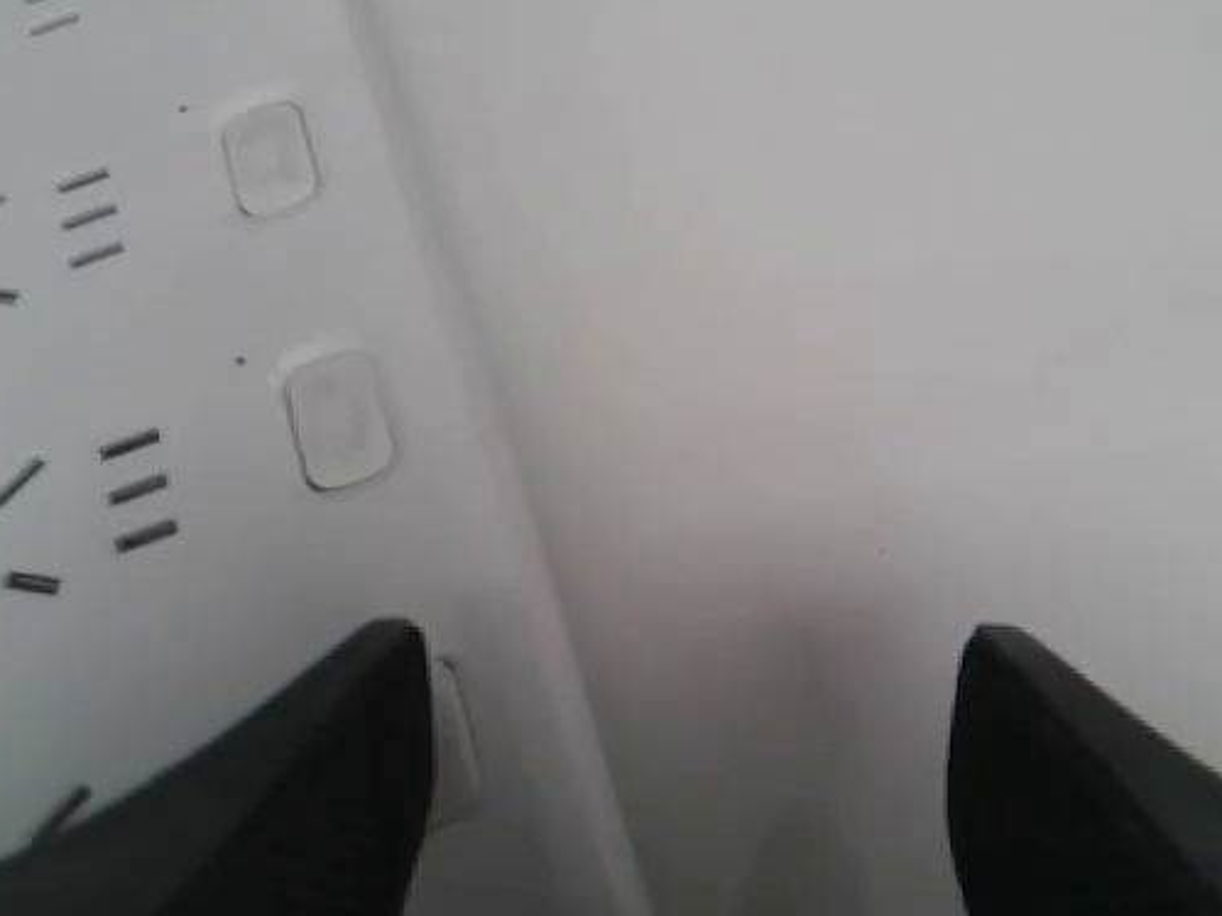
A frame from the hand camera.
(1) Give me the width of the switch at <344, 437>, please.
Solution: 1 centimetre
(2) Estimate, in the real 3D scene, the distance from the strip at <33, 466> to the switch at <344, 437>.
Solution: 4 centimetres
